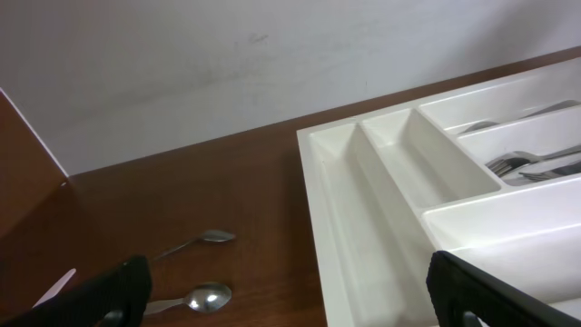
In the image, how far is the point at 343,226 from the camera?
0.327m

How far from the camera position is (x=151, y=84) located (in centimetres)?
56.8

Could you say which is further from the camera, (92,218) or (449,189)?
(92,218)

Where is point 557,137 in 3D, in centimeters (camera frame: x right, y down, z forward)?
(30.8, -3.1, 33.7)

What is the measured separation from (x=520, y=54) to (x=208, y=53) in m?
0.599

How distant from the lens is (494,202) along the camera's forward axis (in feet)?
0.820

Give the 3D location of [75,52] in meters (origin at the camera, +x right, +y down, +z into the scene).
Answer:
(-0.397, -0.206, 0.537)

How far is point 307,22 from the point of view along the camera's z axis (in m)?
0.522

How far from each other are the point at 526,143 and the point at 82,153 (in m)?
0.789

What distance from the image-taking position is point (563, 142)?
0.338 metres

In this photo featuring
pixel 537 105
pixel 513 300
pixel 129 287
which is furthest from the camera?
pixel 537 105

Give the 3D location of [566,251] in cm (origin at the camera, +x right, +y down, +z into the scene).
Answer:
(22.8, 7.2, 24.1)

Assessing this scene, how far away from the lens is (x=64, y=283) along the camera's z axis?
0.365 meters

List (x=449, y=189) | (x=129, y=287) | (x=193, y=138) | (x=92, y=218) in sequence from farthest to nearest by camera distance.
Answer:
1. (x=193, y=138)
2. (x=92, y=218)
3. (x=449, y=189)
4. (x=129, y=287)

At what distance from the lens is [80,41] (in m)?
0.528

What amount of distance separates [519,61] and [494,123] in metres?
0.266

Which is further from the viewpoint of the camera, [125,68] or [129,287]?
[125,68]

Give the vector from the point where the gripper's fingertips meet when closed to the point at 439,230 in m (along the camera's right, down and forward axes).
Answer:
(0.133, 0.025, 0.165)

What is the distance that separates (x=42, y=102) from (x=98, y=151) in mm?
135

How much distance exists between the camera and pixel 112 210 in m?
0.487

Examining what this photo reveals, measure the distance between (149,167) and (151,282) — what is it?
0.550 metres

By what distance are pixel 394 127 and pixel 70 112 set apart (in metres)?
0.623

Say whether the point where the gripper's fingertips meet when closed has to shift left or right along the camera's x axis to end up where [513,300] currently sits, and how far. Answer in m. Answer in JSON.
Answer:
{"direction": "right", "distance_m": 0.049}

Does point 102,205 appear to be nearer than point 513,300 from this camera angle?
No

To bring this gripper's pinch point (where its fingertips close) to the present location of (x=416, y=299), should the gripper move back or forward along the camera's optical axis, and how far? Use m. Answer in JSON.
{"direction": "forward", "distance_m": 0.144}

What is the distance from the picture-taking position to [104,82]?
0.564m

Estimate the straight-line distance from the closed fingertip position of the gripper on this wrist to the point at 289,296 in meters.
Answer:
0.200
